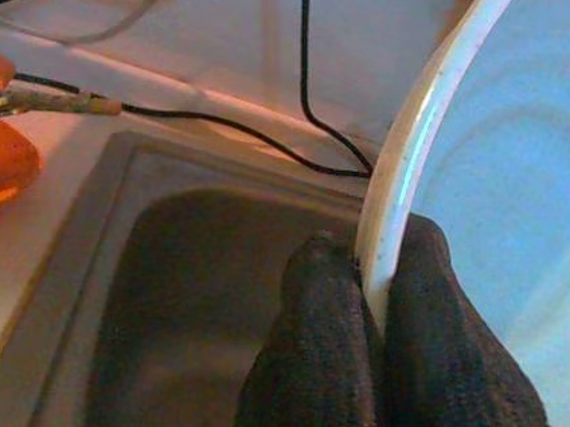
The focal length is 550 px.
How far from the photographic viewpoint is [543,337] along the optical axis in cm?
14.5

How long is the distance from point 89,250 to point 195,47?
259 millimetres

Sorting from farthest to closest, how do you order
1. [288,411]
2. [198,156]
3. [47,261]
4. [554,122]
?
[198,156] → [47,261] → [554,122] → [288,411]

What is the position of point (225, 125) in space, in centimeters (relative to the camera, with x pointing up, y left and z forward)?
(8.1, 5.4, 50.9)

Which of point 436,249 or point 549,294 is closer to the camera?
point 436,249

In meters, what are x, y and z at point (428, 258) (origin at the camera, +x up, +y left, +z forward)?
(-0.006, -0.020, 0.076)

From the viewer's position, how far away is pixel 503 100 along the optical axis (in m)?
0.120

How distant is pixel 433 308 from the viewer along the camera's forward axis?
68 mm

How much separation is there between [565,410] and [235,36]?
1.398 feet

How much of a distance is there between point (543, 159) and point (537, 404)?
90 millimetres

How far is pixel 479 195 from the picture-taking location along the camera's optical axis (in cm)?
12.9

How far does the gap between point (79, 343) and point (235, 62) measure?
328mm

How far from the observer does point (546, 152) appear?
0.436 feet

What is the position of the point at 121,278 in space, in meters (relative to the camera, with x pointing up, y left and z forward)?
(-0.038, 0.093, 0.317)

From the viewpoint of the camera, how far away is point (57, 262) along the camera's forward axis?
0.282 meters

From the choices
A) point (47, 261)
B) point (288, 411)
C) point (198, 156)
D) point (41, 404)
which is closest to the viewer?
point (288, 411)

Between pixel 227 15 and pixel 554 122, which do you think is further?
pixel 227 15

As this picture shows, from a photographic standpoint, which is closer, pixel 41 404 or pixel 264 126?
pixel 41 404

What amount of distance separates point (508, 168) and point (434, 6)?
1.329 ft

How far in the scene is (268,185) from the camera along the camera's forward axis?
1.444ft

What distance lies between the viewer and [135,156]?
0.408 meters

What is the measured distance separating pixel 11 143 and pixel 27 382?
0.166 meters

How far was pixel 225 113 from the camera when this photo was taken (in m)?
0.516
